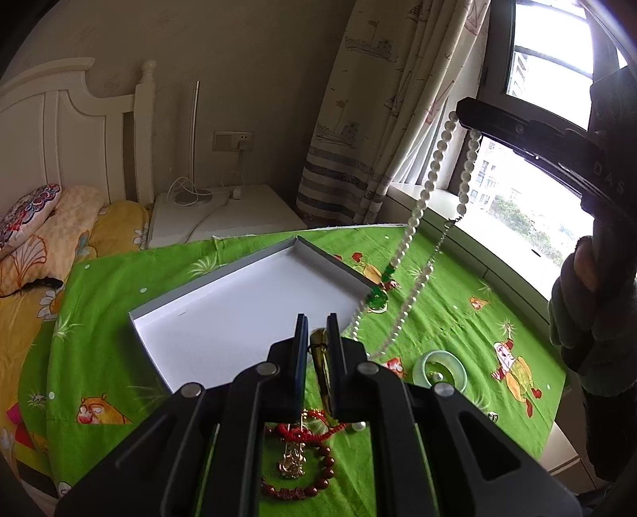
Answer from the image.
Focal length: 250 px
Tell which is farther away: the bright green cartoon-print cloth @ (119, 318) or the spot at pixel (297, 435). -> bright green cartoon-print cloth @ (119, 318)
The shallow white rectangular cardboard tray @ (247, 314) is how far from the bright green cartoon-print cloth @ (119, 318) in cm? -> 17.2
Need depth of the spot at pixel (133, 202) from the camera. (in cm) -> 73.1
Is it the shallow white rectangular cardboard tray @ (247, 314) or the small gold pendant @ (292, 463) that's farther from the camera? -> shallow white rectangular cardboard tray
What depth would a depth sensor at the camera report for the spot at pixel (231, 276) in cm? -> 32.3
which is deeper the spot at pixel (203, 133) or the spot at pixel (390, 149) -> spot at pixel (203, 133)
